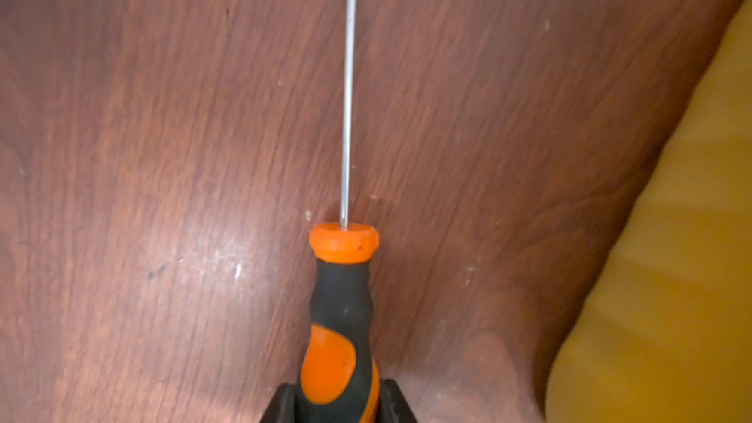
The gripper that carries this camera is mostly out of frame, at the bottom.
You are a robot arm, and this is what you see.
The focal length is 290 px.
Q: need to line up on the large orange-and-black screwdriver at 336,398, how much each way
In m, please. No need to be exact. Positive means right and up.
A: (+0.00, +0.02)
